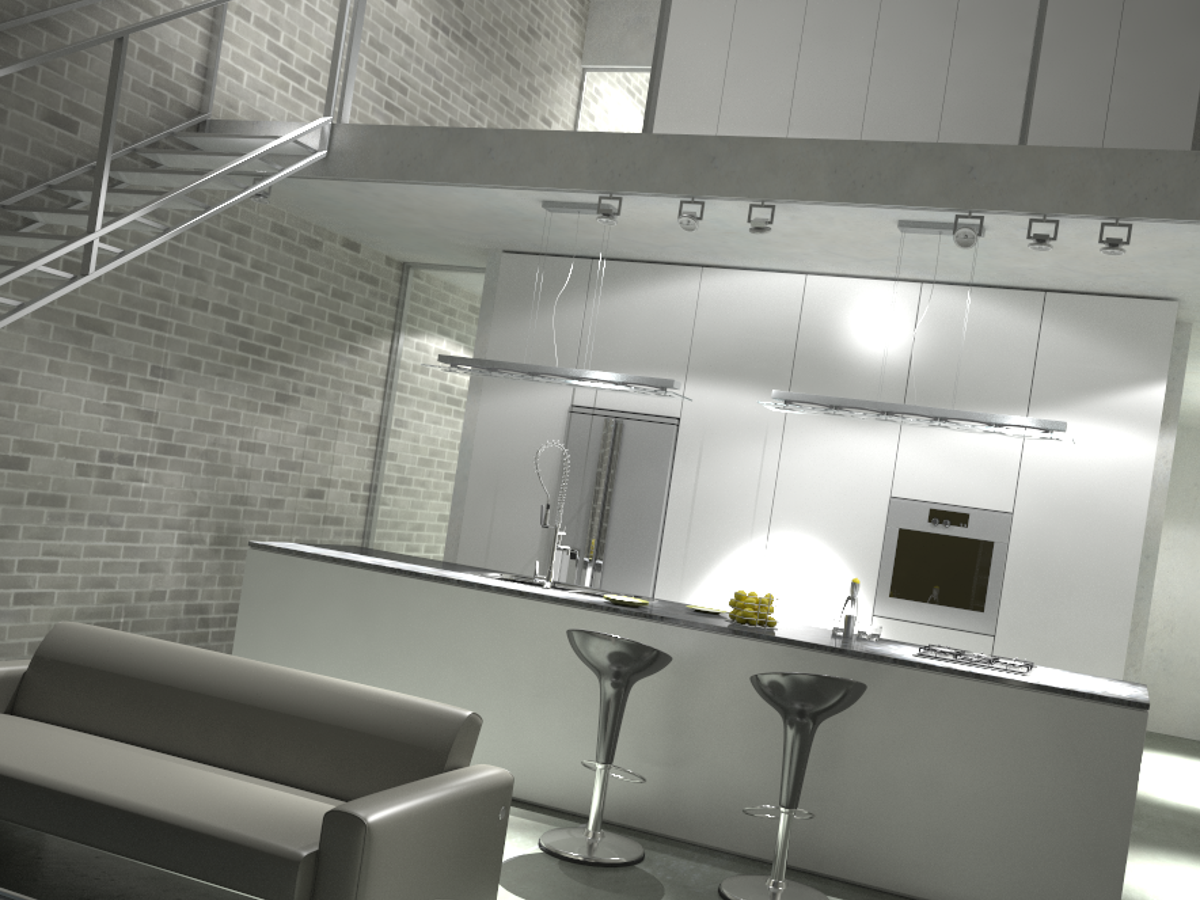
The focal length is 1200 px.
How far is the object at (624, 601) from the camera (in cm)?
569.9
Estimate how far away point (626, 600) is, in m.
5.691
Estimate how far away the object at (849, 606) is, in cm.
573.7
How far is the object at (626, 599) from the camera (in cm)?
569.9
